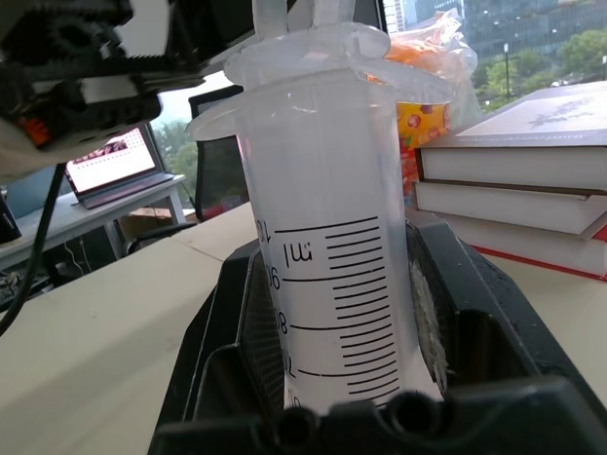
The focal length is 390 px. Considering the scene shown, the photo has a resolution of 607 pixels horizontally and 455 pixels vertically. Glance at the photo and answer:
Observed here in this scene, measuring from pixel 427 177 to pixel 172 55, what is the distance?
0.305 m

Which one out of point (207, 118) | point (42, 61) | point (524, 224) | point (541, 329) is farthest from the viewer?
point (524, 224)

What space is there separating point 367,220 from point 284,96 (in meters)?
0.029

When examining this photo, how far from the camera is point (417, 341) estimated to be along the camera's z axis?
0.087 meters

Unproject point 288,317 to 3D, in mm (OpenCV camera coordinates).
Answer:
(-3, 19, 82)

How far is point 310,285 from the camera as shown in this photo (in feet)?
0.256

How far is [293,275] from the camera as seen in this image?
7.9 centimetres

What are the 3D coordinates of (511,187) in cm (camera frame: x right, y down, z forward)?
(17.1, -3.3, 31.7)

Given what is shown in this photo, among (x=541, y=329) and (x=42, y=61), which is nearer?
(x=541, y=329)

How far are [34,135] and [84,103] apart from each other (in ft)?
0.093

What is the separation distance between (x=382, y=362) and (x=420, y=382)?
1.5 cm

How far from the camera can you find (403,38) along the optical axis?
1.488ft

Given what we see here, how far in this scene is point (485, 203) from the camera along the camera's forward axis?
0.347 m

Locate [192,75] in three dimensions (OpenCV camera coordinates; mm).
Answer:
(-45, -61, 154)

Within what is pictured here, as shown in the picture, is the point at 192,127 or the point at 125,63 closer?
the point at 192,127

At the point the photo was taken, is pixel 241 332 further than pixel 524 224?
No

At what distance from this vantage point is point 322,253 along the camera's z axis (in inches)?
2.99

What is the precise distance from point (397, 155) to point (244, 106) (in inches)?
1.30

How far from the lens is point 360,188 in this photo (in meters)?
0.075

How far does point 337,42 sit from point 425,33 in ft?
1.514

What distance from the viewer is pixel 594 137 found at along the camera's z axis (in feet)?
0.925

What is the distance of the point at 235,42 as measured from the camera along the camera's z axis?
13.9 cm

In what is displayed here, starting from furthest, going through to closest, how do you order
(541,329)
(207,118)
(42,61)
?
(42,61) → (207,118) → (541,329)
